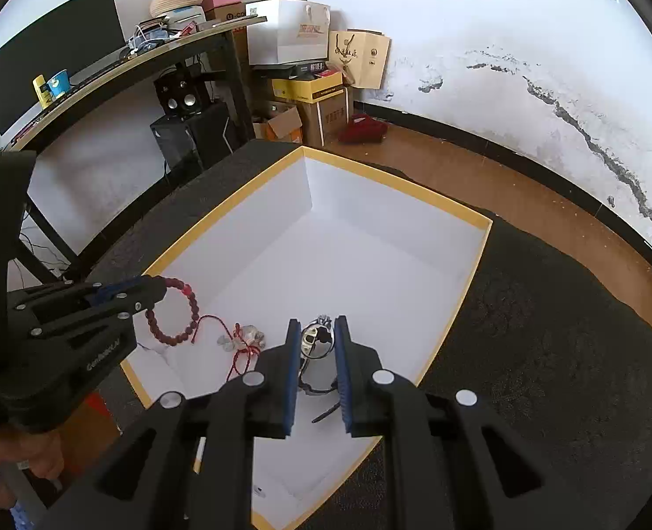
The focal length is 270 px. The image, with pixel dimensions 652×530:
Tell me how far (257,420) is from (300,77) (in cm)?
128.2

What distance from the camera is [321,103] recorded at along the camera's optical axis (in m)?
1.13

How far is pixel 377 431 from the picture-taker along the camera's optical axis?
6.7cm

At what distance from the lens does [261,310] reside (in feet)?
0.99

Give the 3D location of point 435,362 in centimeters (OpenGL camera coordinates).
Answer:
(11.5, -10.1, -25.1)

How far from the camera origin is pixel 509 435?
4.9cm

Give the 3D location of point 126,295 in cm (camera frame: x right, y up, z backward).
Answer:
(-12.2, -1.9, -13.1)

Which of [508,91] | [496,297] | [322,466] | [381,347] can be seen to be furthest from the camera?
[508,91]

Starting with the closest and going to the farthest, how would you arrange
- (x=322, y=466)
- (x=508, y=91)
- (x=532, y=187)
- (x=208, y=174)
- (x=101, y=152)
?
1. (x=322, y=466)
2. (x=208, y=174)
3. (x=101, y=152)
4. (x=508, y=91)
5. (x=532, y=187)

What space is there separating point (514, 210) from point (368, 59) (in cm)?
104.2

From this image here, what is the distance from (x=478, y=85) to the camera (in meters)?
0.97

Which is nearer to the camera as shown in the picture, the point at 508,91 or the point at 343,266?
the point at 343,266

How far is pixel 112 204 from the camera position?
3.225 feet

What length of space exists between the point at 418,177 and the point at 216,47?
3.253 ft

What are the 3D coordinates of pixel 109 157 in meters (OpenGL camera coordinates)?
(-0.980, 0.486, -0.851)

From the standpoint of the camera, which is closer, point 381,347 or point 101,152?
point 381,347

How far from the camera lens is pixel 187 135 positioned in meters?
0.84

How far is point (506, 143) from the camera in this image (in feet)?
3.57

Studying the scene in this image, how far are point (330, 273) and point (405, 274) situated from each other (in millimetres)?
90

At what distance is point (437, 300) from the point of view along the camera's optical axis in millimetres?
287

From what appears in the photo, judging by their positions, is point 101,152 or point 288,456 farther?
point 101,152

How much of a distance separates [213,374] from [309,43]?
1439 mm

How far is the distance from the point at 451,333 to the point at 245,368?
225mm
